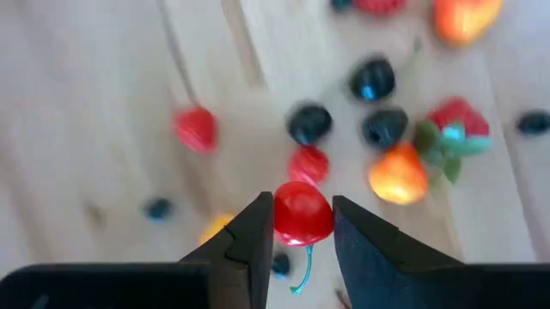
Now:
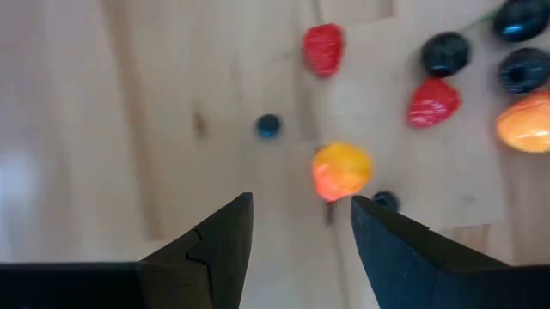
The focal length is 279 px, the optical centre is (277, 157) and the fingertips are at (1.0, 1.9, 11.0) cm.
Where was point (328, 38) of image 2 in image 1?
[196, 121]
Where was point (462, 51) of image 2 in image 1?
[321, 122]
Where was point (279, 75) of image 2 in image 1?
[163, 156]
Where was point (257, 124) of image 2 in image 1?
[149, 208]
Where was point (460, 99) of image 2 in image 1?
[328, 163]
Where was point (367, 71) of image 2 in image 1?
[246, 141]
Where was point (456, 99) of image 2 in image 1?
[325, 164]
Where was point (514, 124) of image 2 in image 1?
[379, 182]
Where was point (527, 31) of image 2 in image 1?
[380, 92]
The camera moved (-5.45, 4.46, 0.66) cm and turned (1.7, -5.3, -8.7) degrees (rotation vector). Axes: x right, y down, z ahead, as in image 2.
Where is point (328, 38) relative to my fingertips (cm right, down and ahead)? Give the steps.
Match in image 1: (196, 121)
Lens distortion: small
With the camera's turn undone = (196, 121) rotated by (-1.7, 5.3, 8.7) degrees = (229, 120)
Disparity in x = 229 - 328 = -99 px
Pixels from centre = 229 - 277 = -48 px
Depth = (focal length * move right - pixels from centre * move ahead) / disparity = (279 * (-5.45) - (-48) * 0.66) / (-99) = (-1520.55 - (-31.68)) / (-99) = -1488.87 / (-99) = 15.0 cm
Right of the camera = (x - centre x) * depth / focal length = (328 - 277) * 15.0 / 279 = 2.7 cm
Down from the camera = (y - centre y) * depth / focal length = (38 - 157) * 15.0 / 279 = -6.4 cm
Offset = (right, down, depth) - fingertips = (2.7, -6.4, 15.0) - (1.0, 1.9, 11.0) = (1.7, -8.3, 4.0) cm
Would closing now pinch that exact spot? no
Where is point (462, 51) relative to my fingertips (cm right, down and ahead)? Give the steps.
Match in image 1: (321, 122)
Lens distortion: small
With the camera's turn undone = (321, 122) rotated by (-1.7, 5.3, 8.7) degrees = (352, 139)
Disparity in x = 352 - 462 = -110 px
Pixels from centre = 352 - 277 = 75 px
Depth = (focal length * move right - pixels from centre * move ahead) / disparity = (279 * (-5.45) - 75 * 0.66) / (-110) = (-1520.55 - 49.5) / (-110) = -1570.05 / (-110) = 14.3 cm
Right of the camera = (x - centre x) * depth / focal length = (462 - 277) * 14.3 / 279 = 9.5 cm
Down from the camera = (y - centre y) * depth / focal length = (51 - 157) * 14.3 / 279 = -5.4 cm
Offset = (right, down, depth) - fingertips = (9.5, -5.4, 14.3) - (1.0, 1.9, 11.0) = (8.5, -7.3, 3.3) cm
Would closing now pinch that exact spot? no
